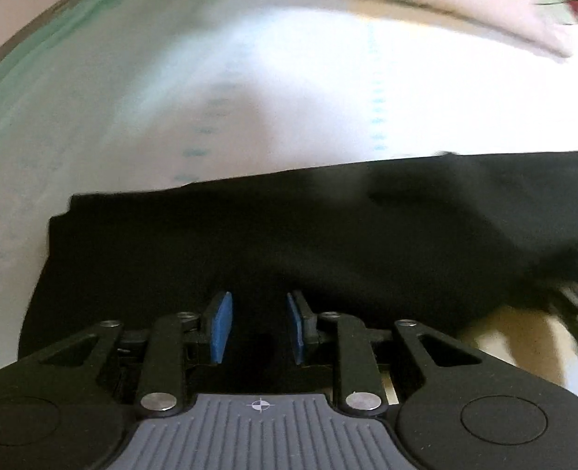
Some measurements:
Prompt: Between the pants located at x=310, y=235 and the pale patterned bedsheet located at x=263, y=95, which is nearer the lens?
Response: the pants

Prompt: Find the distance between the pants located at x=310, y=235 and the pale patterned bedsheet located at x=263, y=95. Don't use digits.
Response: nineteen centimetres

Prompt: Compare the depth of point x=456, y=75 and point x=513, y=39. Which is farther?
Response: point x=513, y=39

Prompt: How far apart, point to point, are point x=498, y=91 and point x=186, y=168? Don't use digits.
Response: thirty-seven centimetres

Prompt: Could you check which is nearer to the camera, point x=498, y=91 or point x=39, y=132?
Response: point x=39, y=132

Prompt: Distance from camera to point x=165, y=387: does it exceed 3 centimetres?
Response: yes

Prompt: I'm wondering how far point x=165, y=387 is from point x=39, y=132. Don't use digits.
Response: thirty-five centimetres

Prompt: Is distance camera to point x=29, y=119 smaller than 10 centimetres?
Response: no

